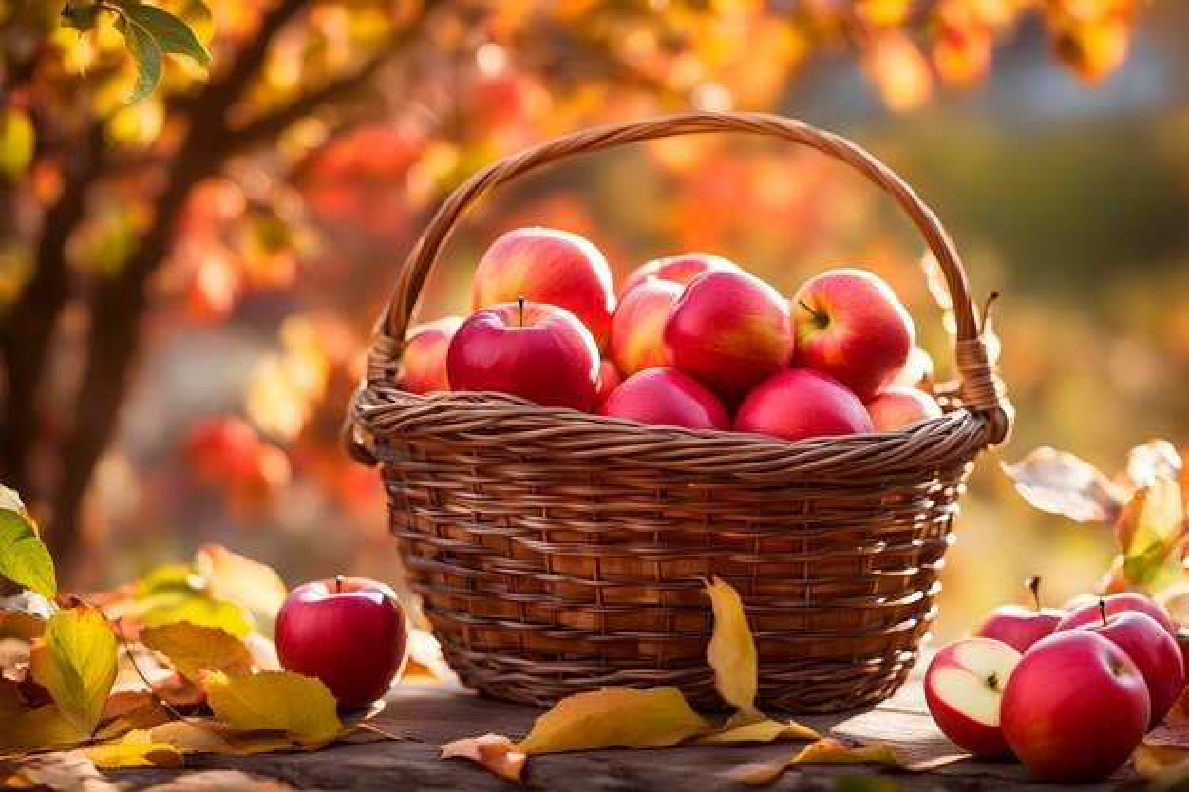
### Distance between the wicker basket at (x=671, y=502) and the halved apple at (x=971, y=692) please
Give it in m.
0.178 meters

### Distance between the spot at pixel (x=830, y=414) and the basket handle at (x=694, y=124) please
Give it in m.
0.205 meters

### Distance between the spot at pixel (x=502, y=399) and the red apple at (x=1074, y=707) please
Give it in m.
0.329 meters

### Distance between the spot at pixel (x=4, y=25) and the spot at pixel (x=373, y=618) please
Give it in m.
0.427 meters

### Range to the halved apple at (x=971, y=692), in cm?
113.2 centimeters

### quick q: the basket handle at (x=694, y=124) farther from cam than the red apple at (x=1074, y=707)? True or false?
True

